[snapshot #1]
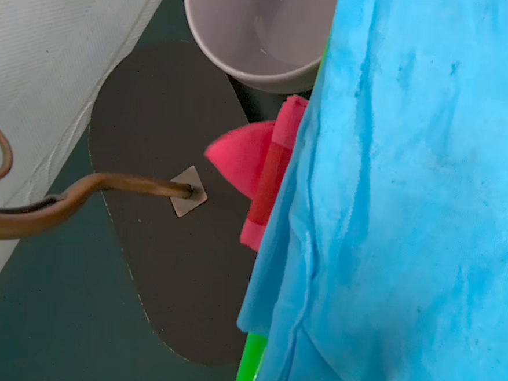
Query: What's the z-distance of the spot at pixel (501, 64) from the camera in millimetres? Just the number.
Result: 102
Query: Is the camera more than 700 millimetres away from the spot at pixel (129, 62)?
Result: No
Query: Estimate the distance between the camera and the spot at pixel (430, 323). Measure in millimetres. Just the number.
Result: 110
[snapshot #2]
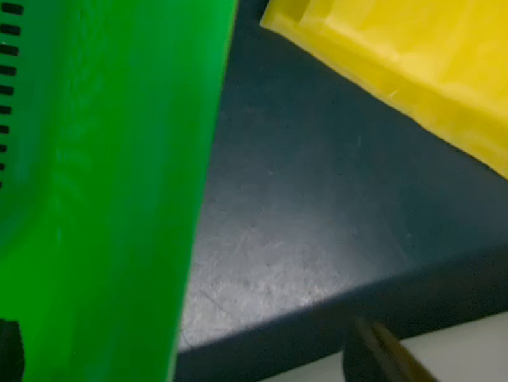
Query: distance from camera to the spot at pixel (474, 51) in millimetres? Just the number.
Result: 174
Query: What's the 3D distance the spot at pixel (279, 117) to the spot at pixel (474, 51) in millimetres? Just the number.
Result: 79
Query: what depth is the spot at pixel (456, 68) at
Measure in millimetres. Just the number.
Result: 175
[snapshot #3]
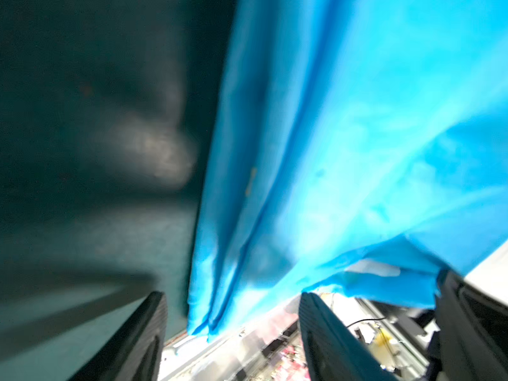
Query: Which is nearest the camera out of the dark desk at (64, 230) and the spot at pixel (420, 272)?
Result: dark desk at (64, 230)
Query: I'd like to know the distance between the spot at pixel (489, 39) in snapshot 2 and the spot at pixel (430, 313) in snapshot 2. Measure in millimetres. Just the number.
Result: 114
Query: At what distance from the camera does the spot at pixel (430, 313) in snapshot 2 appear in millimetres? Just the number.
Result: 219
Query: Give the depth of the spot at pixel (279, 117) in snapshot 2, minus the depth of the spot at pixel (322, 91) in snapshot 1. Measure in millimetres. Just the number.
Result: 52
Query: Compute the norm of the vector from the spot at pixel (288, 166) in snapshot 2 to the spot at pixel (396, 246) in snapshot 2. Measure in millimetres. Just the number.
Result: 61
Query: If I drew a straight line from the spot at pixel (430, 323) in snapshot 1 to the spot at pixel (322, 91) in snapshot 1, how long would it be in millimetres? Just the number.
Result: 75
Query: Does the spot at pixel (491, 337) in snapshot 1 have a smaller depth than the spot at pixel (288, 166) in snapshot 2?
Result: Yes
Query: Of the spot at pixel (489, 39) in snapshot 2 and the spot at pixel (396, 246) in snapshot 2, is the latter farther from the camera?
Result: Yes
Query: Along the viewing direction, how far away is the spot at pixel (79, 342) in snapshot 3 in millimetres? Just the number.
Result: 84
